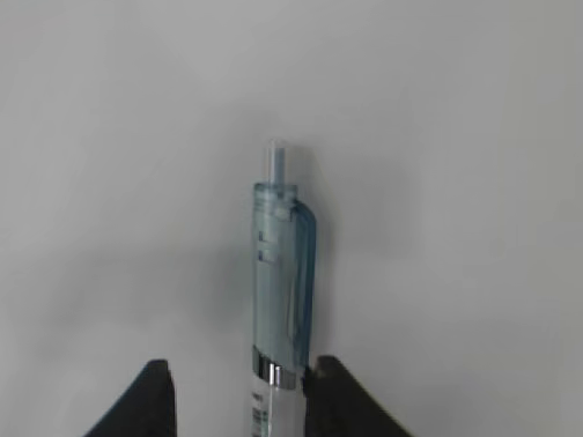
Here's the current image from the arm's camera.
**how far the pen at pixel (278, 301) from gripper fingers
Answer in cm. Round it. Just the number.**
3

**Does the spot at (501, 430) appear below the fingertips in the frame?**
yes

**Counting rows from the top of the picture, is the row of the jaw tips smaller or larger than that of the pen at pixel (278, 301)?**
larger

